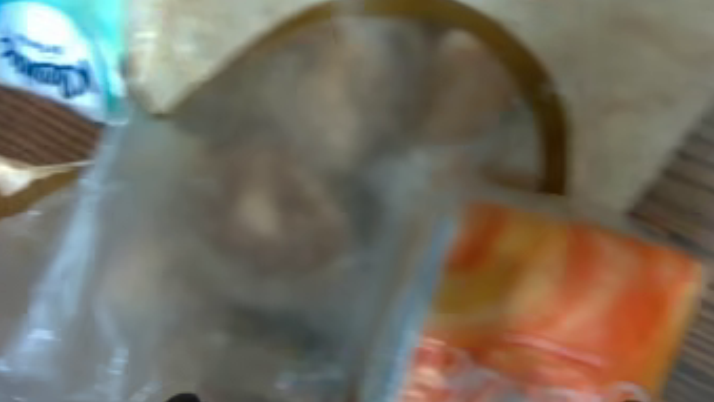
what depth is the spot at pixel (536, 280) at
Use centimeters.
12.4 cm
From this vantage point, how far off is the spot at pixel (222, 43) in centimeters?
11.6 cm
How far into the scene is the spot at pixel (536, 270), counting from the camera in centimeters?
12.3 cm
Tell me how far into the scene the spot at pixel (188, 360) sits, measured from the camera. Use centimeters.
13.4 cm
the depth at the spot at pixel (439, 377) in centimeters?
12.7 cm
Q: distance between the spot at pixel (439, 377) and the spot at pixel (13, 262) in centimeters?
8.2 cm
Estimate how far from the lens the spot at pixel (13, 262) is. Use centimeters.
13.5 cm
